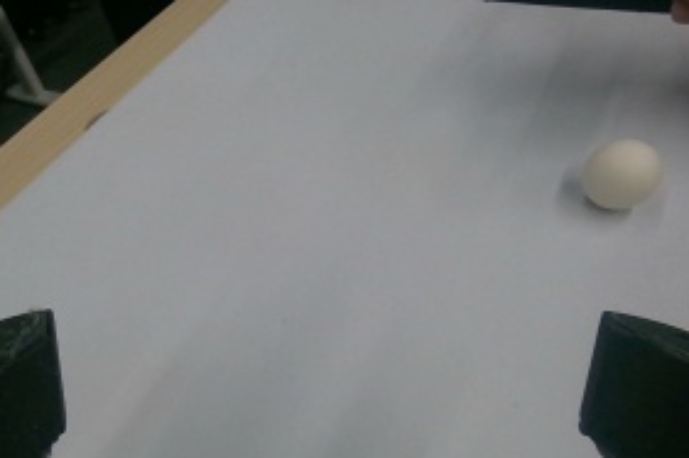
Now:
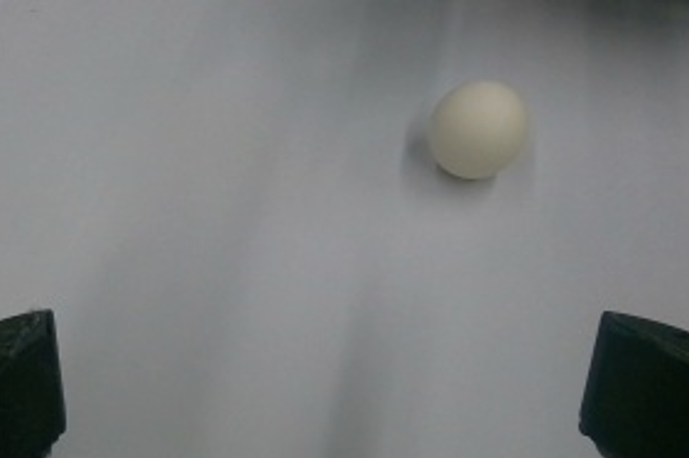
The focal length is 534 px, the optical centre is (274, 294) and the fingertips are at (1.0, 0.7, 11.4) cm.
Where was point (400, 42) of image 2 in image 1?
[566, 116]
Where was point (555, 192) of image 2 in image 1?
[677, 228]
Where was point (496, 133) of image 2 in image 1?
[634, 176]
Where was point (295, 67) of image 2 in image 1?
[482, 122]
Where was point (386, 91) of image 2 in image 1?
[550, 147]
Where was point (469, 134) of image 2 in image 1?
[612, 175]
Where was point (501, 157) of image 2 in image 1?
[637, 194]
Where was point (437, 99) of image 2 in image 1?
[591, 151]
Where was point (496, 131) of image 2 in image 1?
[635, 174]
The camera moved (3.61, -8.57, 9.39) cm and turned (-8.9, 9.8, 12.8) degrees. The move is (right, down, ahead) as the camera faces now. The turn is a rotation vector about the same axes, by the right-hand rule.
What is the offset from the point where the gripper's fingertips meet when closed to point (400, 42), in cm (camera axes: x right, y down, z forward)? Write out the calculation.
Same point in image 1: (566, 116)
Lens distortion: small
Corrected for the turn = (566, 116) rotated by (8.9, -9.8, -12.8) degrees = (419, -17)
Disparity in y = -17 - 42 = -59 px
Pixels from centre = -17 - 294 = -311 px
Depth = (focal length * move down - pixels from centre * move ahead) / disparity = (534 * (-8.57) - (-311) * 9.39) / (-59) = (-4576.38 - (-2920.29)) / (-59) = -1656.09 / (-59) = 28.1 cm
Right of the camera: about 6.7 cm
Down from the camera: about -13.4 cm
Offset = (right, down, depth) - fingertips = (6.7, -13.4, 28.1) - (1.0, 0.7, 11.4) = (5.7, -14.1, 16.7) cm
Would closing now pinch that exact spot? no
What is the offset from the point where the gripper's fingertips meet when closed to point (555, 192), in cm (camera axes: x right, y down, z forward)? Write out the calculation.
Same point in image 1: (677, 228)
Lens distortion: small
Corrected for the turn = (677, 228) rotated by (8.9, -9.8, -12.8) degrees = (532, 79)
Disparity in y = 79 - 192 = -113 px
Pixels from centre = 79 - 294 = -215 px
Depth = (focal length * move down - pixels from centre * move ahead) / disparity = (534 * (-8.57) - (-215) * 9.39) / (-113) = (-4576.38 - (-2018.85)) / (-113) = -2557.53 / (-113) = 22.6 cm
Right of the camera = (x - centre x) * depth / focal length = (555 - 274) * 22.6 / 534 = 11.9 cm
Down from the camera = (y - centre y) * depth / focal length = (192 - 294) * 22.6 / 534 = -4.3 cm
Offset = (right, down, depth) - fingertips = (11.9, -4.3, 22.6) - (1.0, 0.7, 11.4) = (10.9, -5.0, 11.2) cm
Would closing now pinch that exact spot? no
